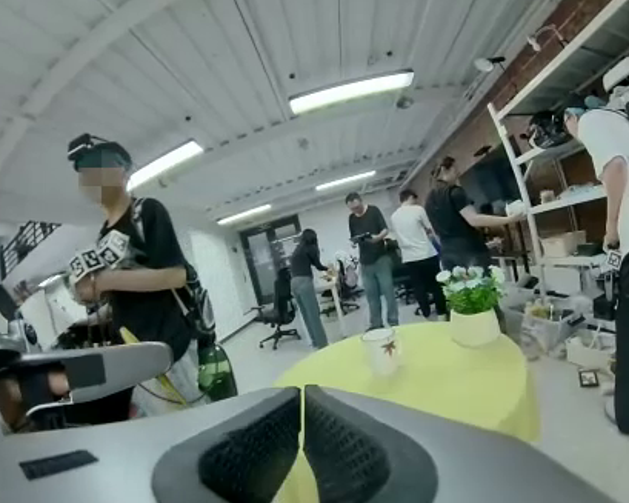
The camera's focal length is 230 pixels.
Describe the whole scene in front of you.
You are in a bright workshop-like room with a white ceiling, where several people are standing and working. In front of you is a rounded yellow table with a white cup and a pot of pale blue and white flowers on it. Shelves and a clutter of boxes and bins fill the right side, and a person in a dark top and cap stands on the left.

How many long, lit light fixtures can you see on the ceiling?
Four lights

Depth estimate for the point at (129, 260), please. A rough figure will do.
around 0.6 metres

Estimate the camera's range to the point at (437, 396). A rough figure will do.
around 0.4 metres

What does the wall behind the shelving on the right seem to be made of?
It seems to be made of reddish-brown brick.

How far off is the cup @ (383, 349) from whoever took this picture? A rough figure will do.
around 0.5 metres

The table @ (459, 382) is how far from the camera? A rough figure will do.
around 0.4 metres

